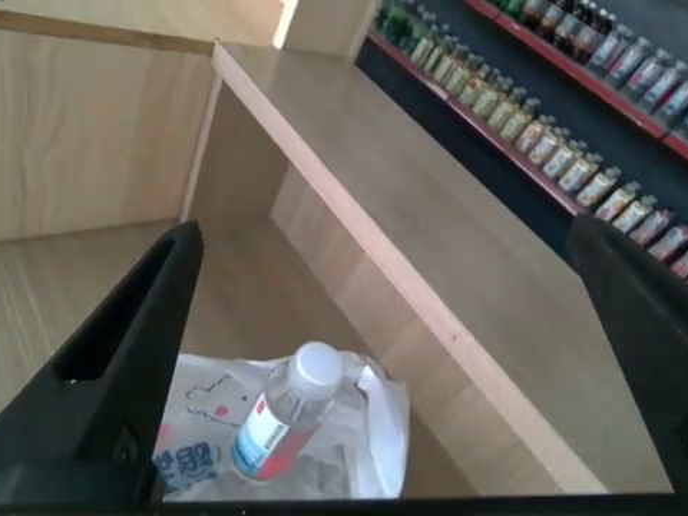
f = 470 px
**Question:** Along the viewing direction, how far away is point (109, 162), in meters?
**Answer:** 0.495 m

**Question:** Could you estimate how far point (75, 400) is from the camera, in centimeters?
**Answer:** 7.0 cm

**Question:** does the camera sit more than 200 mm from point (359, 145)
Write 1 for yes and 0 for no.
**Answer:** 1

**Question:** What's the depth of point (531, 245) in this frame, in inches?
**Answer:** 15.2 in

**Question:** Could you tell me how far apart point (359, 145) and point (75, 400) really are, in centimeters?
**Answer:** 34.2 cm

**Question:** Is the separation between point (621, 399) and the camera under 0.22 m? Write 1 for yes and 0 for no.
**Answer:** 0

